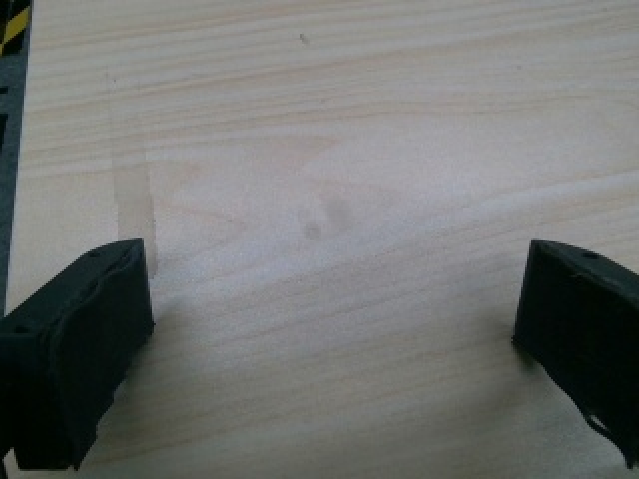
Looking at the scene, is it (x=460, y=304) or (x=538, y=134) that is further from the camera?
(x=538, y=134)

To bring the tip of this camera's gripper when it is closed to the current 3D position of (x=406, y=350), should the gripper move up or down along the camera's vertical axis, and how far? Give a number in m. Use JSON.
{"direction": "down", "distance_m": 0.017}

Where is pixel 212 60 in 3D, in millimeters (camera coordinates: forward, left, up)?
(140, 35, 59)

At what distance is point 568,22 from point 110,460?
0.621 feet

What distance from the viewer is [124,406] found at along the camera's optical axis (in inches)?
3.52

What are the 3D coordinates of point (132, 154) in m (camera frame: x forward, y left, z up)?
(0.121, 0.053, 0.024)

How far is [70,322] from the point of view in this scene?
0.204ft

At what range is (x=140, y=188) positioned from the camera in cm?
11.6

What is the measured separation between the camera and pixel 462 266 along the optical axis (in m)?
0.108

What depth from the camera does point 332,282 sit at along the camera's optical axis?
0.105 metres

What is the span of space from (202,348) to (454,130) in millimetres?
93

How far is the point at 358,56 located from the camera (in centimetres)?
14.3

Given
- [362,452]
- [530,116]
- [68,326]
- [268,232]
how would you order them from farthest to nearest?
1. [530,116]
2. [268,232]
3. [362,452]
4. [68,326]

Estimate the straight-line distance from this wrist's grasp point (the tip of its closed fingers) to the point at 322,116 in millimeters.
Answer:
47

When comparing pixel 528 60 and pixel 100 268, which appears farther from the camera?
pixel 528 60

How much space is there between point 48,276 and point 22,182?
0.032m

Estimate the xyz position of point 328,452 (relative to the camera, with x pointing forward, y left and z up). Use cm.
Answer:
(8.7, -0.2, -4.3)

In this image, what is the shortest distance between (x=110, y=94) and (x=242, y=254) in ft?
0.235

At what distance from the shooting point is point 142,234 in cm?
10.9

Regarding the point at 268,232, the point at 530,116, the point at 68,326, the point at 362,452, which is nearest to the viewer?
the point at 68,326

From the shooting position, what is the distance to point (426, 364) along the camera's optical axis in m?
0.097

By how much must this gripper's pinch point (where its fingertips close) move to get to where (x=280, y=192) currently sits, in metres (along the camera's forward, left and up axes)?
(0.003, 0.014, 0.020)

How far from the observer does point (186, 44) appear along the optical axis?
0.470ft

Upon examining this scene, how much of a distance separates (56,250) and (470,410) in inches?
4.12

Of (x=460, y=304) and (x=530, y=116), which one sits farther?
(x=530, y=116)

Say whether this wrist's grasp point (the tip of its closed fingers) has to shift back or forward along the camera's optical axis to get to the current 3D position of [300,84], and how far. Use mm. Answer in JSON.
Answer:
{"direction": "forward", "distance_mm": 22}

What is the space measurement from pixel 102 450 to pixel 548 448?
3.56 inches
